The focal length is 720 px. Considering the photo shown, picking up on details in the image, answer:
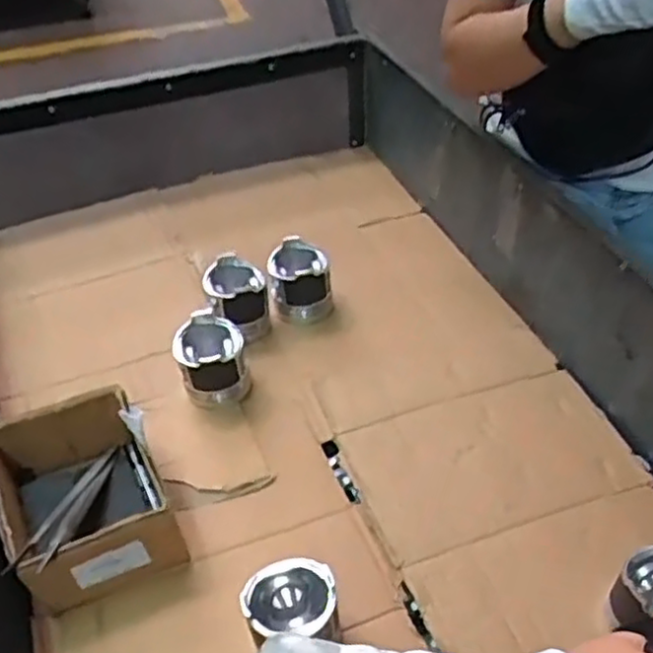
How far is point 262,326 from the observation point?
102.7 centimetres

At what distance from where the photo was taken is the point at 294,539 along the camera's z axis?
2.484ft

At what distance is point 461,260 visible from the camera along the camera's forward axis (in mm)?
1199

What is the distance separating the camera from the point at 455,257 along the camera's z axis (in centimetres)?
120.7

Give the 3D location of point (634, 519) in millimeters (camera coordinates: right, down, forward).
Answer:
(350, 219, 764)

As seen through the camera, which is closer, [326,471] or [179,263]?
[326,471]

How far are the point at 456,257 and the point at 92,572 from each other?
30.25 inches

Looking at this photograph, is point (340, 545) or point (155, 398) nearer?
point (340, 545)

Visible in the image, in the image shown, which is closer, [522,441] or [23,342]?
[522,441]

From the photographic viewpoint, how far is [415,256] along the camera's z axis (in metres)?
1.216

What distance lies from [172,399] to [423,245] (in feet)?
1.705

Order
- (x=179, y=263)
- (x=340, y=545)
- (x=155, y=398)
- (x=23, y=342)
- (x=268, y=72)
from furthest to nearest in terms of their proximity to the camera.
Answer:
(x=268, y=72) > (x=179, y=263) > (x=23, y=342) > (x=155, y=398) > (x=340, y=545)

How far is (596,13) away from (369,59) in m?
0.624

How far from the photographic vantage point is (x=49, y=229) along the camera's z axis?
1.265 metres

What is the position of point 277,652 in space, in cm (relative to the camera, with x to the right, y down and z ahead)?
(-1.8, 11.8, 24.2)

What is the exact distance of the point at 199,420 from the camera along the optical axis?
91.4 cm

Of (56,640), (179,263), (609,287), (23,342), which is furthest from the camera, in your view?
(179,263)

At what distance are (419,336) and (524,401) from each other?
0.636 feet

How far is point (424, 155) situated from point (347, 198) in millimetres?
158

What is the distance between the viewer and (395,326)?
105.8 cm

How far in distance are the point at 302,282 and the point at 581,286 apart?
372 millimetres

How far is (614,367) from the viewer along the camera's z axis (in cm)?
87.5

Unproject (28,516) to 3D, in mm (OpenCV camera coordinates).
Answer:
(-321, 209, 767)
